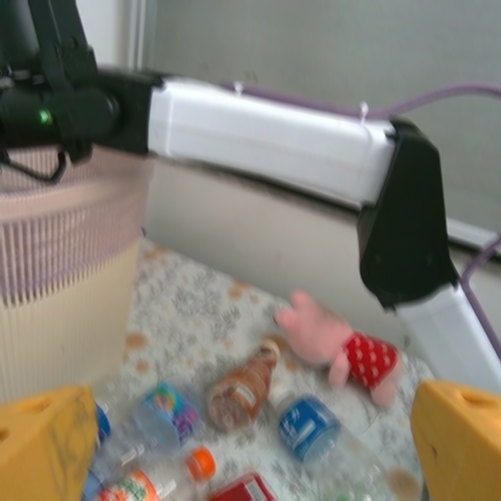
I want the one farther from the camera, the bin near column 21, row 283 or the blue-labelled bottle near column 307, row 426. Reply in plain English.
Between the bin near column 21, row 283 and the blue-labelled bottle near column 307, row 426, the object deeper in the scene is the blue-labelled bottle.

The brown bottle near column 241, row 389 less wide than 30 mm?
Nope

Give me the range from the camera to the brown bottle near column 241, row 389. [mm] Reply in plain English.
As far as I can tell, the brown bottle near column 241, row 389 is 483 mm from the camera.

